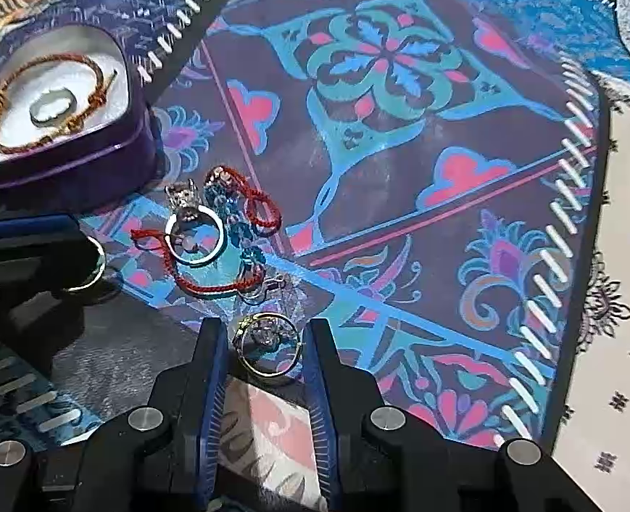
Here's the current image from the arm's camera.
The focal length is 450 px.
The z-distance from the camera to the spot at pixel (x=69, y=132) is 14.9 centimetres.
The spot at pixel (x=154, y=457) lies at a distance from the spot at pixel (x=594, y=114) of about 20.5 centimetres.
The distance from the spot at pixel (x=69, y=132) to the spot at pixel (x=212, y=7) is 11.0 centimetres.
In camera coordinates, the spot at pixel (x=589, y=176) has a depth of 15.8 centimetres.
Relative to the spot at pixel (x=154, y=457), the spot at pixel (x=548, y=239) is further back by 8.3 centimetres.
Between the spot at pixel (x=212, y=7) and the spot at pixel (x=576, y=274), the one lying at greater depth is the spot at pixel (x=212, y=7).
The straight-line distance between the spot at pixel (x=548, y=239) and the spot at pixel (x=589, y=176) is 3.7 centimetres.
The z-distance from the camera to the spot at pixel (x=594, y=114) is 16.5 centimetres.
